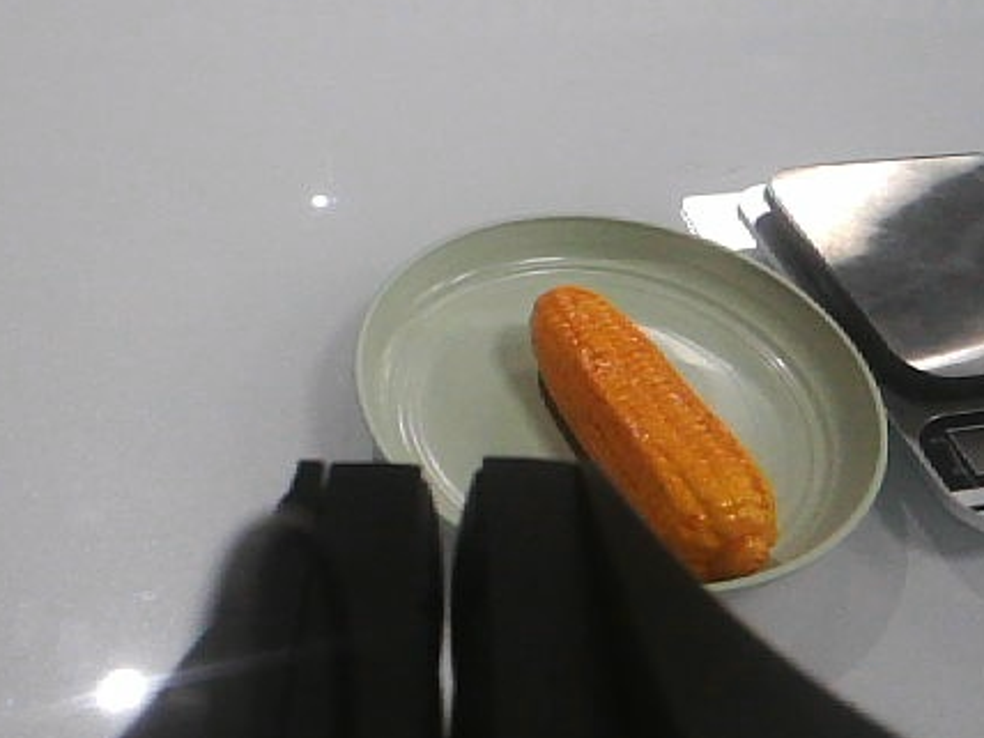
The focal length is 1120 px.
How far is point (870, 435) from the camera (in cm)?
41.0
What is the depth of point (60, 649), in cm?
34.7
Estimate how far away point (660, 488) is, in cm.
36.6
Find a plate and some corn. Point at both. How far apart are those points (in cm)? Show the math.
Plate: pixel (442, 359), depth: about 44.8 cm
Corn: pixel (672, 458), depth: about 37.1 cm
Difference across the image: about 8.0 cm
Depth difference = 44.8 - 37.1 = 7.7 cm
Distance = sqrt(difference across the image^2 + depth difference^2) = sqrt(8.0^2 + 7.7^2) = 11.1 cm
